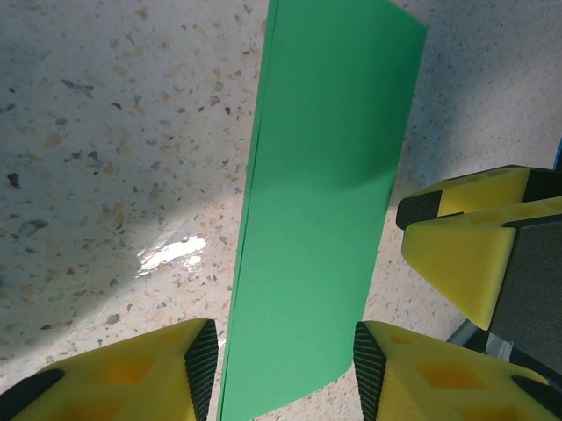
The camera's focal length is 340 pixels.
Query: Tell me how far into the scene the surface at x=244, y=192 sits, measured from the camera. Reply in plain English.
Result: Roughly 12.3 centimeters from the viewpoint.
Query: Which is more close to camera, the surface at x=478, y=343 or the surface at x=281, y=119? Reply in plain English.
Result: The surface at x=281, y=119 is nearer.
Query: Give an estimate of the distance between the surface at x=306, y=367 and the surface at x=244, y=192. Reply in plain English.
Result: Just about 10.8 centimeters.
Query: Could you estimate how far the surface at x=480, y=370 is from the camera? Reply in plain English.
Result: It's roughly 6.3 centimeters from the lens.
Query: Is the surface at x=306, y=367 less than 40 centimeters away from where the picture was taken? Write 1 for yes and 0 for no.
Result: 1
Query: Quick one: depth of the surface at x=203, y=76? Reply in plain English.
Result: 10.1 centimeters.
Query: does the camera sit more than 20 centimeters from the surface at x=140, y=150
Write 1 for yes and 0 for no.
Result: 0
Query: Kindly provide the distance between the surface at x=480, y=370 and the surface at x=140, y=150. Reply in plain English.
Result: My estimate is 9.5 centimeters.
